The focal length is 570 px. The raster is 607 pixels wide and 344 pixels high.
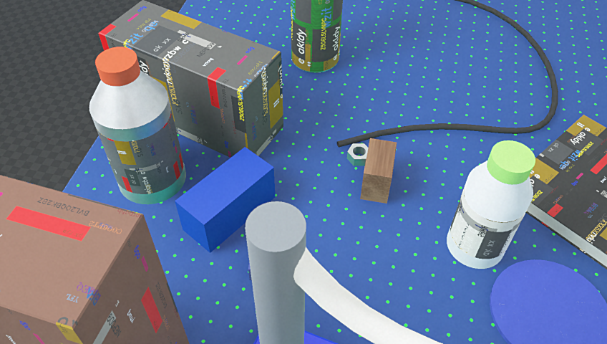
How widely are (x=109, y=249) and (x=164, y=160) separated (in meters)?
0.216

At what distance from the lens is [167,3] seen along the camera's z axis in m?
1.746

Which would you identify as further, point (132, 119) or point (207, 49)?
point (207, 49)

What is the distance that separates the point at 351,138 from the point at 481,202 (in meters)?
0.171

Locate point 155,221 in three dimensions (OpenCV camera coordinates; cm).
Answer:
(-12.9, 4.3, 49.9)

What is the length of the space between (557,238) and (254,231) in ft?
1.178

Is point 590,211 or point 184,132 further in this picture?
point 184,132

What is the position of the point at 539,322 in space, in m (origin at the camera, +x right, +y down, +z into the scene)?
(0.180, 0.114, 0.436)

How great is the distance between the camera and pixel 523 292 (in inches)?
17.83

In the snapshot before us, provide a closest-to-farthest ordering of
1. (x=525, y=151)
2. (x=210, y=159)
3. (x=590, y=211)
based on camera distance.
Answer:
(x=525, y=151) → (x=590, y=211) → (x=210, y=159)

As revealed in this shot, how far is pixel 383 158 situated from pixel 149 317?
252mm

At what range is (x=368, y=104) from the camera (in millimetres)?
595

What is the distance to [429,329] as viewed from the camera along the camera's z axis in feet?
1.432

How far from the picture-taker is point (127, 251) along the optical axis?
10.97 inches

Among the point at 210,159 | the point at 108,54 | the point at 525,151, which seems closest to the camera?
the point at 525,151

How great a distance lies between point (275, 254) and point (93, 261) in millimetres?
101

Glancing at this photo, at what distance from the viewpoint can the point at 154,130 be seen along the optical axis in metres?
0.451

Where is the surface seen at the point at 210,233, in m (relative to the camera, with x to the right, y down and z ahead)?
(-0.075, 0.050, 0.463)

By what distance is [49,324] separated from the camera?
251mm

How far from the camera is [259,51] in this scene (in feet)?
1.643

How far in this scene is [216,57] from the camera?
0.495m

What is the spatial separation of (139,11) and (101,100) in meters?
0.139
